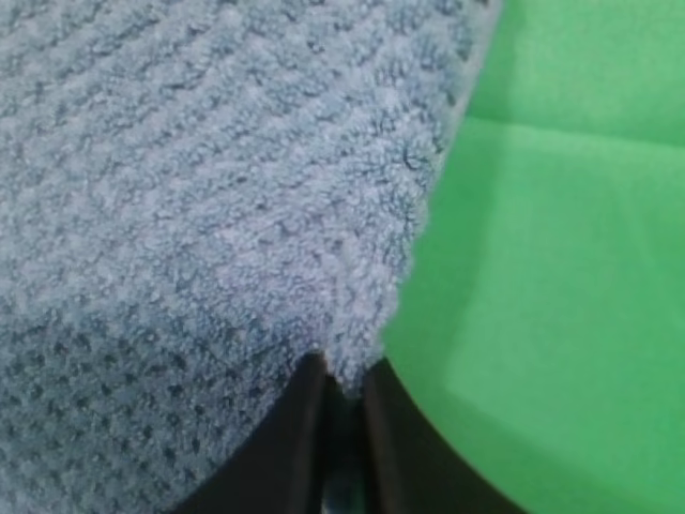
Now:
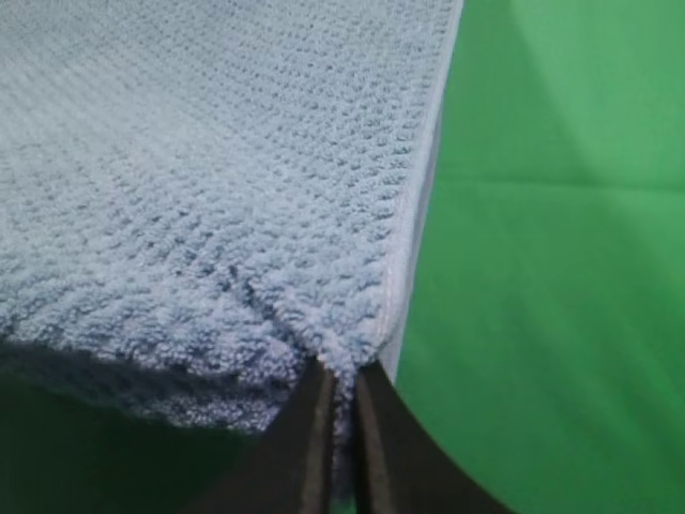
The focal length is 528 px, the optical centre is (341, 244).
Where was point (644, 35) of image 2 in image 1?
out of view
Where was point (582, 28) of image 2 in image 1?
out of view
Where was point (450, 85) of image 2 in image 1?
out of view
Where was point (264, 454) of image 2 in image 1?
on the gripper
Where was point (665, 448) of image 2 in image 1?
out of view
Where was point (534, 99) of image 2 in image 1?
out of view
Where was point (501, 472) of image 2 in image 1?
out of view
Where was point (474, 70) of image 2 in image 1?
out of view
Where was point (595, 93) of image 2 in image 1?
out of view
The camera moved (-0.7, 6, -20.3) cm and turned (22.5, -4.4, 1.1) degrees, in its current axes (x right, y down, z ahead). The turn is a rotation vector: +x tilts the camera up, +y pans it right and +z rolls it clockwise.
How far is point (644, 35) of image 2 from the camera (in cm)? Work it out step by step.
Same point in image 1: out of view, so can't triangulate
Depth by eye ~ 30.2 cm
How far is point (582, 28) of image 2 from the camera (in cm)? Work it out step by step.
Same point in image 1: out of view, so can't triangulate
Depth by eye ~ 31.0 cm
